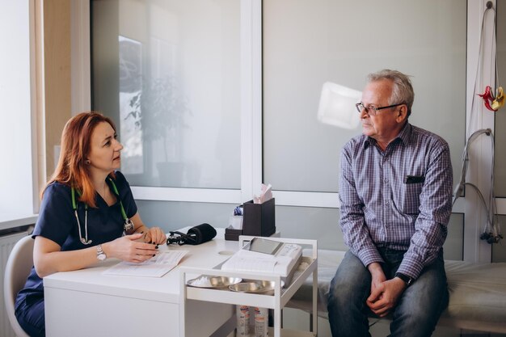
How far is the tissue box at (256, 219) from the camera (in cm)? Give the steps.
Opposite edges: (268, 200), (268, 236)
Physical size ≈ 16.7 cm
Size in the image = 236 - 200 = 36 px
Focal length ≈ 440 px
Depth = focal length · physical size / size in the image = 440 · 16.7 / 36 = 204.1 cm
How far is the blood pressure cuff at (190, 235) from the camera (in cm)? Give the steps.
Opposite edges: (166, 242), (216, 230)
Physical size ≈ 22.9 cm
Size in the image = √((216 - 166)² + (242 - 230)²) = 51 px
Depth = focal length · physical size / size in the image = 440 · 22.9 / 51 = 197.6 cm
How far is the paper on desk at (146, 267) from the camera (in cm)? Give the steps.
Opposite edges: (104, 274), (188, 251)
Physical size ≈ 30.3 cm
Size in the image = √((188 - 104)² + (274 - 251)²) = 87 px
Depth = focal length · physical size / size in the image = 440 · 30.3 / 87 = 153.2 cm
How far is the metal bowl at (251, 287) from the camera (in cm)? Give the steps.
Opposite edges: (228, 286), (274, 288)
Physical size ≈ 14.0 cm
Size in the image = √((274 - 228)² + (288 - 286)²) = 46 px
Depth = focal length · physical size / size in the image = 440 · 14.0 / 46 = 133.9 cm
